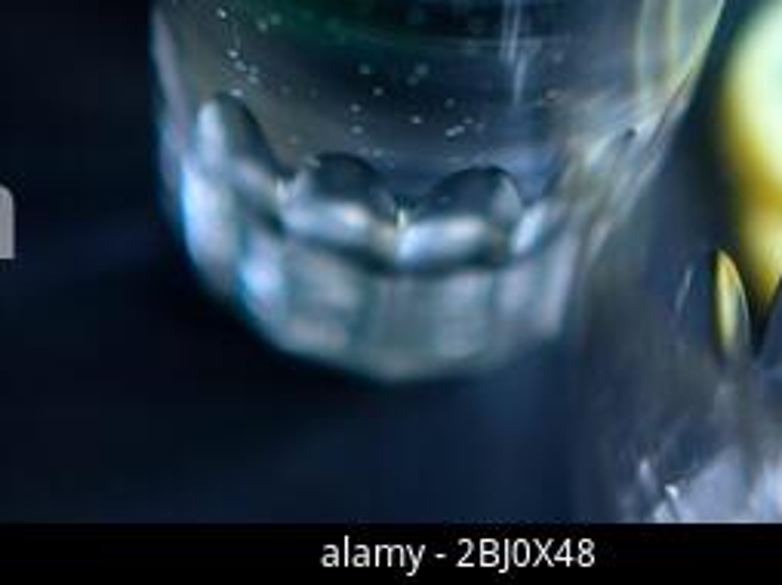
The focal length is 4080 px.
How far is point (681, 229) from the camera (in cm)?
46.7
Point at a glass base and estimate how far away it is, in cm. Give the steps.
Location: (349, 272)
Edges: (167, 207), (561, 324)
Size in the image = sqrt((561 - 167)^2 + (324 - 207)^2) = 411 px
Real size: about 5.0 cm
Distance from the camera = focal length * real size / size in the image = 4080 * 5.0 / 411 = 49.6 cm
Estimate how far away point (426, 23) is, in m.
0.437
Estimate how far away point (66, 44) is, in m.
0.507
